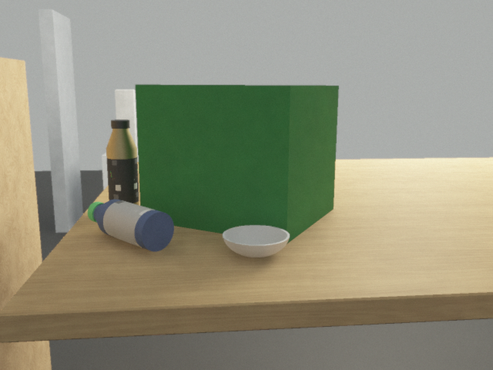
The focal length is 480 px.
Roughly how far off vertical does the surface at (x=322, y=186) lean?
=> 0 deg
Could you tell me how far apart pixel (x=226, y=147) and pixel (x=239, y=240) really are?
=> 12.9 centimeters
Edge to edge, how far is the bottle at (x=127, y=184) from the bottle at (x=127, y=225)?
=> 7.4 centimeters
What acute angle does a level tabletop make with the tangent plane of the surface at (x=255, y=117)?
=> 90 deg
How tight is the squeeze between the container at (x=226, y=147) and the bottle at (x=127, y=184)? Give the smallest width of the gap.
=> 4.3 centimeters
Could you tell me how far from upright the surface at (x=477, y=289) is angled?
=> 89 deg
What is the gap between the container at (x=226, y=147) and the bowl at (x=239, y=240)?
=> 0.6 centimeters
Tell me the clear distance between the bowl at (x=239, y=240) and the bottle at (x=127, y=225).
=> 6.7 centimeters
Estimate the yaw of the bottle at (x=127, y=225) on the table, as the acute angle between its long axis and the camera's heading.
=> 48 deg
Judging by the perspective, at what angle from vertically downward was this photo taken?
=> 78 deg
